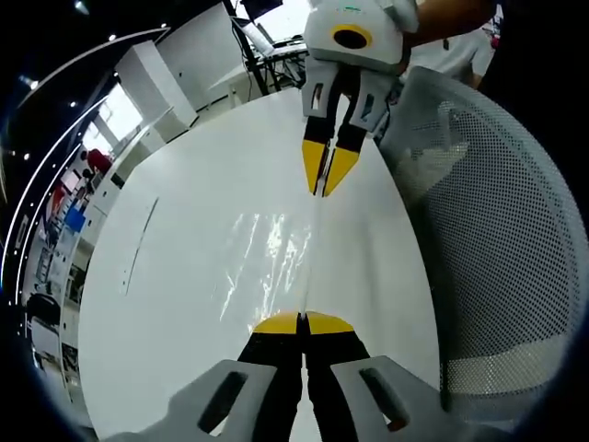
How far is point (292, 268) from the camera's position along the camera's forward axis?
0.785ft

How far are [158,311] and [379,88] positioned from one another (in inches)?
17.76

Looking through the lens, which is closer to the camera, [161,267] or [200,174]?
[161,267]

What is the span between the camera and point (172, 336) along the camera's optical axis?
224 millimetres

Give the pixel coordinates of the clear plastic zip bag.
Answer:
(267,262)

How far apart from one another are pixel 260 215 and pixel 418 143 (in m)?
0.265

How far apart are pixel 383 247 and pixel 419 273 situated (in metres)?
0.055

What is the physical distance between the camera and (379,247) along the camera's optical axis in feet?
0.719

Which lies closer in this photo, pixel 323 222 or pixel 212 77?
pixel 323 222

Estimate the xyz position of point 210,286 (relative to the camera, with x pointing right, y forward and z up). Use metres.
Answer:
(-0.134, 0.258, -0.097)

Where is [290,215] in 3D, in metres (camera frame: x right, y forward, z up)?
(-0.014, 0.286, 0.009)

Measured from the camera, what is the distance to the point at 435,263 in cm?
21.1

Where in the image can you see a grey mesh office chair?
[502,230]

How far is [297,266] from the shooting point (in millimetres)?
238

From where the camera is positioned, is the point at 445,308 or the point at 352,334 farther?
the point at 445,308

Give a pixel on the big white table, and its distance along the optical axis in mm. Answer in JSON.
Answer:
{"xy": [175, 304], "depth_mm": 256}

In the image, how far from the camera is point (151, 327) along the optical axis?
0.242 meters

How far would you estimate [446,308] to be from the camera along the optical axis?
0.179 meters

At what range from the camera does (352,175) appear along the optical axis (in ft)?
0.958

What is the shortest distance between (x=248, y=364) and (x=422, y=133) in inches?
12.02
